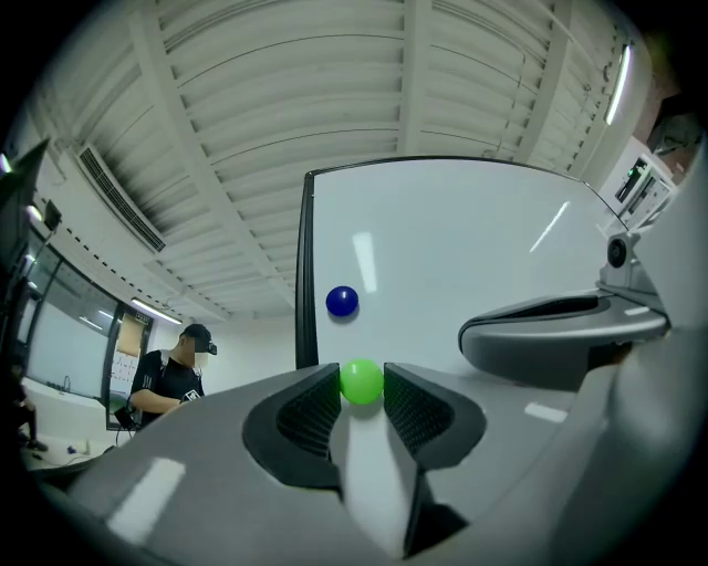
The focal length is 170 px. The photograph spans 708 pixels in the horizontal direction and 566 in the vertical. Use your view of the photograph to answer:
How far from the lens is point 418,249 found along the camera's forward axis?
0.532 ft

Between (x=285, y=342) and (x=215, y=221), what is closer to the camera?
(x=215, y=221)

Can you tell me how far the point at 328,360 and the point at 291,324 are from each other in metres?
3.374

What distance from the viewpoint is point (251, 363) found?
8.867 feet

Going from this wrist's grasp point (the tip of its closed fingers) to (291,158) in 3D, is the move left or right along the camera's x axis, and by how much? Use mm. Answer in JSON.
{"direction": "left", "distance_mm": 532}

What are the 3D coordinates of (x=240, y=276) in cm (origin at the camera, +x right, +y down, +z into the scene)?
(-167.5, -6.8, 213.5)

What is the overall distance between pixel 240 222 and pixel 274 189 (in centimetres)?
52.3

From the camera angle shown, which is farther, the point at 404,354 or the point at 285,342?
the point at 285,342

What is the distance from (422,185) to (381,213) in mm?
98

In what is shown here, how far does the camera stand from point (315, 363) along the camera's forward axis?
12.2 centimetres

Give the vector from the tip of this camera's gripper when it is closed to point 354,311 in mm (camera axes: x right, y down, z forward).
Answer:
(-10, -28, 32)

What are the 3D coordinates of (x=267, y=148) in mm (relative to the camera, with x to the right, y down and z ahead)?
(-694, -1032, 1002)

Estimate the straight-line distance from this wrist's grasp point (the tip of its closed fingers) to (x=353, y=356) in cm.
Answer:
1.9

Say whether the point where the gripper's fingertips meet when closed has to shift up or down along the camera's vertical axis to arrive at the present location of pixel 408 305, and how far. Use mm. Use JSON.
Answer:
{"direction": "up", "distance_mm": 33}

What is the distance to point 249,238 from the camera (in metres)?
1.620

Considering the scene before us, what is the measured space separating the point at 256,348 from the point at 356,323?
140.59 inches

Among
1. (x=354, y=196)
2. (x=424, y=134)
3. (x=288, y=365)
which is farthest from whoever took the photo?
(x=288, y=365)

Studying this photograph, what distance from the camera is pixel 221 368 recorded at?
8.455ft

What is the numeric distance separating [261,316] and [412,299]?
372.4 cm

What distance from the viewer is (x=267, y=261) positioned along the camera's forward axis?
6.575 ft

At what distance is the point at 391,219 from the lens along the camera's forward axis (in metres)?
0.191

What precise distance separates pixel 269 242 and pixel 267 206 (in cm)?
49.6

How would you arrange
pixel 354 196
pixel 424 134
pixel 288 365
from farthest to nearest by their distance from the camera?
pixel 288 365, pixel 424 134, pixel 354 196

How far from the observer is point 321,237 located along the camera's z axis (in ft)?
0.642

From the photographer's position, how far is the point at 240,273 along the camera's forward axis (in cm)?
208.1

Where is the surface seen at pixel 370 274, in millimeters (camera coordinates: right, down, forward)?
(13, -7, 159)
